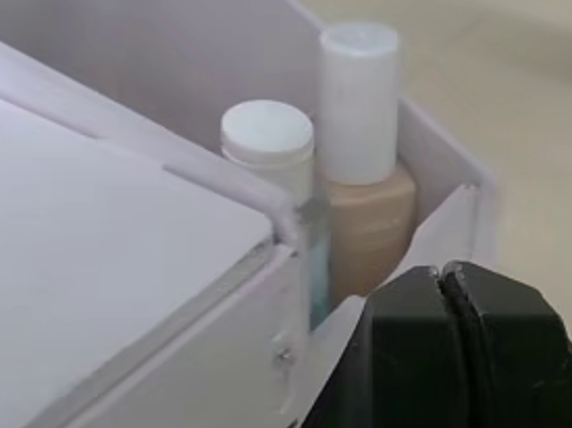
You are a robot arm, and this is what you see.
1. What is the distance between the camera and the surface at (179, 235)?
6.4 in.
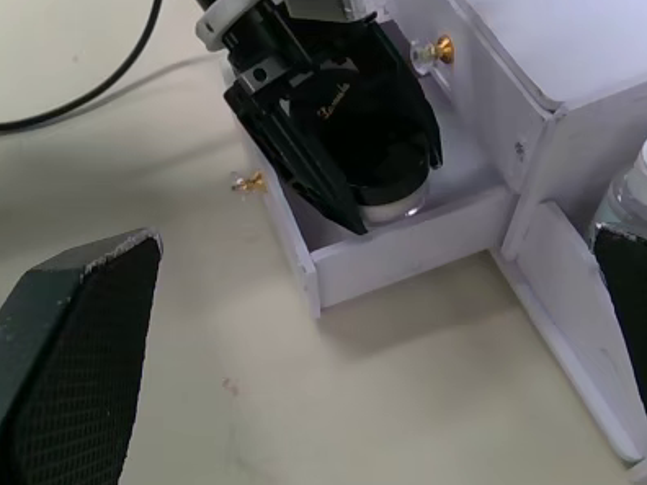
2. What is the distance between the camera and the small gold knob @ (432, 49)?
11.6 in.
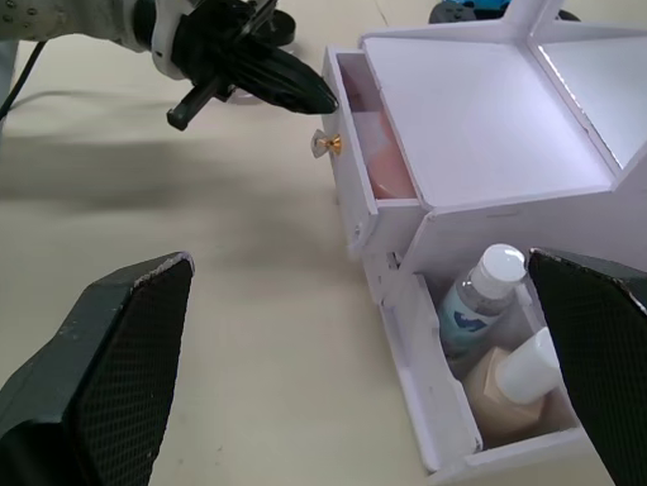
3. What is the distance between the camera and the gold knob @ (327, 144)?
12.9 in.
